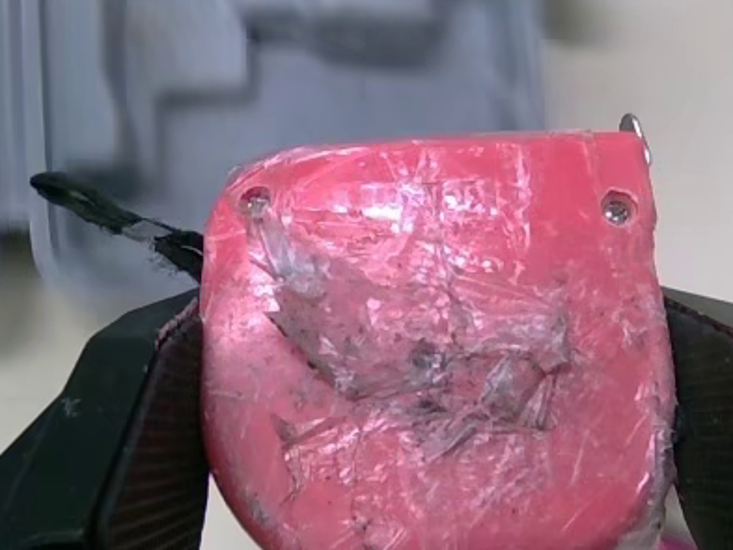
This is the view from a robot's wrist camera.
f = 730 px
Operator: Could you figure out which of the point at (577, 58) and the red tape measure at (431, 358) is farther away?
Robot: The more distant is the point at (577, 58).
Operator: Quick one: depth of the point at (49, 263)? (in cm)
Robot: Maybe 16.1 cm.
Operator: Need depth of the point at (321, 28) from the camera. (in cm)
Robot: Around 18.0 cm.
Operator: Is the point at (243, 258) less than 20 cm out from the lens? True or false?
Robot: True.
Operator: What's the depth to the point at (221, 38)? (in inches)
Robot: It's roughly 7.1 in from the lens.
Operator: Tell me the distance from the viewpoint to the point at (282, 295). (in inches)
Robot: It's 3.4 in away.
